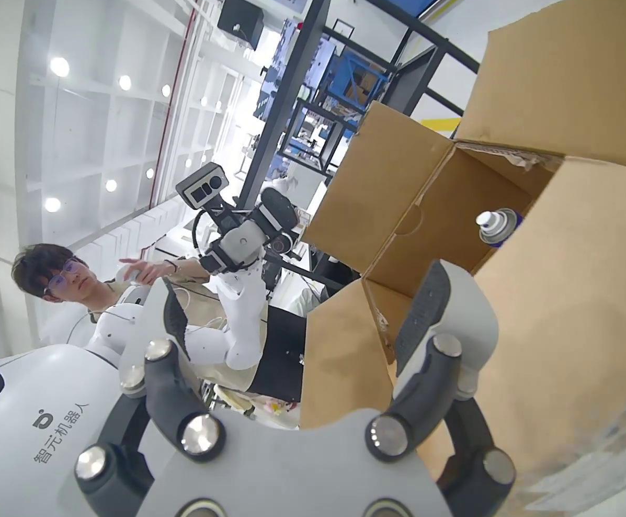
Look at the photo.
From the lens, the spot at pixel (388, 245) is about 40.2 centimetres away.
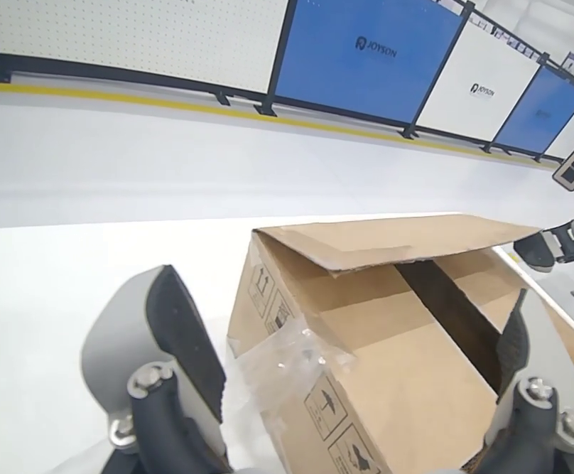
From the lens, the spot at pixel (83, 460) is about 27.8 centimetres away.
